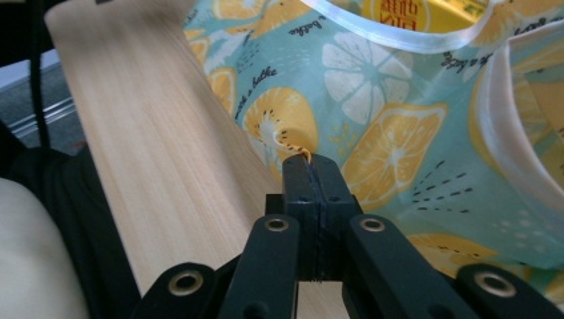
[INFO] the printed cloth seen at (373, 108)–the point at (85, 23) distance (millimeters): 356
